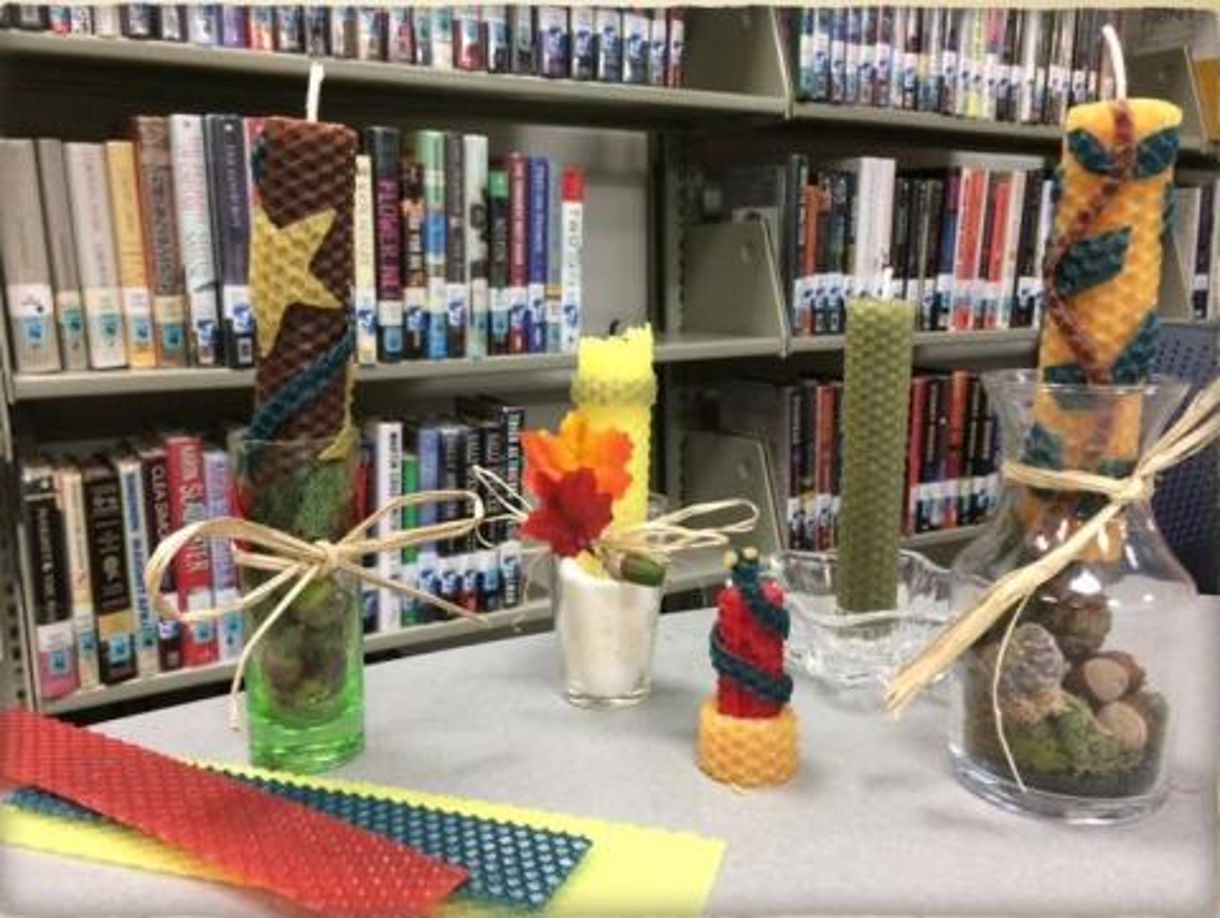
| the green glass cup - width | 4.9 cm |
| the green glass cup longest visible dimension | 14.4 cm |
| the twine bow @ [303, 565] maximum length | 14.4 cm |
